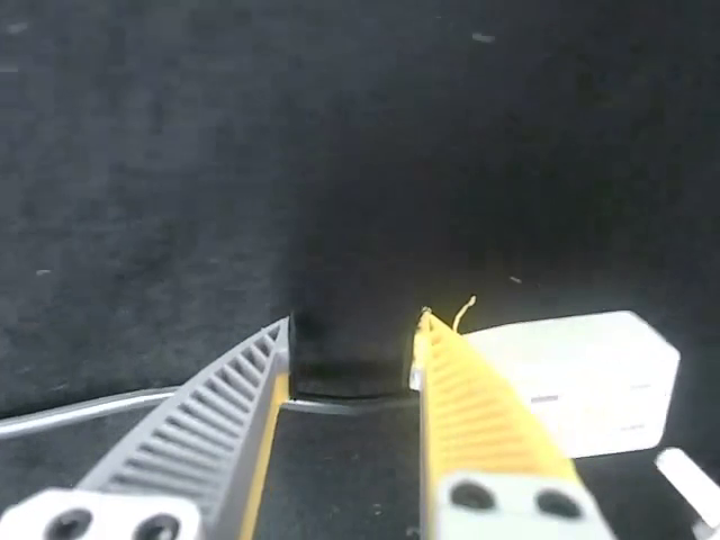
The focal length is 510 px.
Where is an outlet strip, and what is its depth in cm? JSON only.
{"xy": [574, 377], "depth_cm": 10.5}
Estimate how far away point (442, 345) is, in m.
0.109
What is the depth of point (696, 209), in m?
0.115
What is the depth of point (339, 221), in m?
0.113
